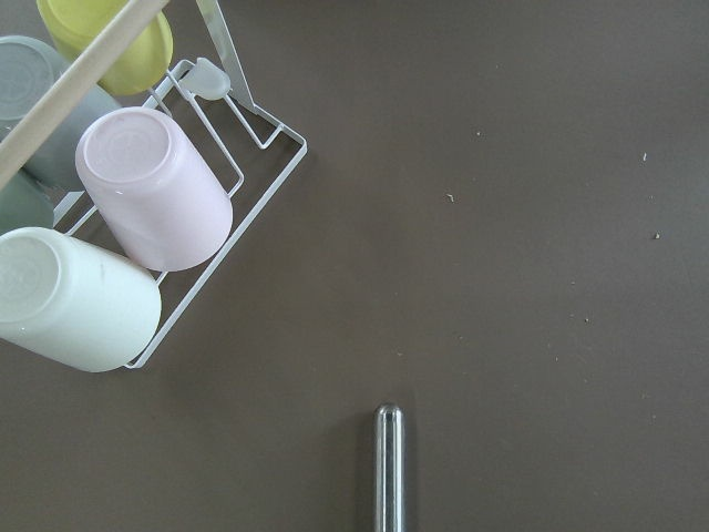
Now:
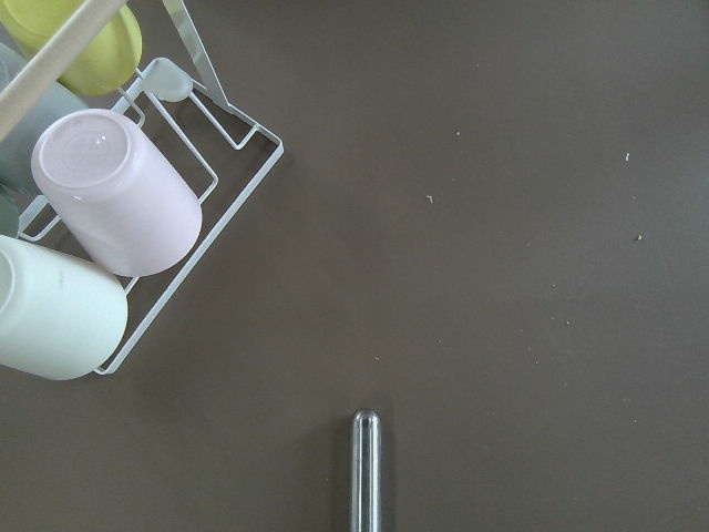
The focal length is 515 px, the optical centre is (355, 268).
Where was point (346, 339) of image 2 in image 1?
[369, 335]
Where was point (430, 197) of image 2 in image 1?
[451, 196]
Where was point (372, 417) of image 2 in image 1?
[396, 411]
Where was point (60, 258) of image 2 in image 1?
[100, 252]
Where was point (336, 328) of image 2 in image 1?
[359, 324]
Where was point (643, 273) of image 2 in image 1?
[661, 271]
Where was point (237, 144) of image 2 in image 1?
[262, 143]
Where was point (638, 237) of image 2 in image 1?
[656, 236]
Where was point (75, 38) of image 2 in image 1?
[118, 38]
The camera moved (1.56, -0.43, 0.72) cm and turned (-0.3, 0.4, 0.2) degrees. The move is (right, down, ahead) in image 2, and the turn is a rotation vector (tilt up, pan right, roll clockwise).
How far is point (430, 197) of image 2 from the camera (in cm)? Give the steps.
Same point in image 1: (451, 196)
Lens distortion: small
With the camera's turn undone = (451, 196) rotated by (0.3, -0.4, -0.2) degrees = (447, 193)
Parallax in x = 447 - 430 = 17 px
Pixels from centre = 447 - 355 = 92 px
Depth = (focal length * move right - pixels from centre * move ahead) / parallax = (515 * 1.56 - 92 * 0.72) / 17 = (803.4 - 66.24) / 17 = 737.16 / 17 = 43.4 cm
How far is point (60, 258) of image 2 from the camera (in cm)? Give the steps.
Same point in image 1: (100, 252)
Lens distortion: small
With the camera's turn undone = (100, 252) rotated by (0.3, -0.4, -0.2) degrees = (95, 250)
Parallax in x = 95 - 60 = 35 px
Pixels from centre = 95 - 355 = -260 px
Depth = (focal length * move right - pixels from centre * move ahead) / parallax = (515 * 1.56 - (-260) * 0.72) / 35 = (803.4 - (-187.2)) / 35 = 990.6 / 35 = 28.3 cm
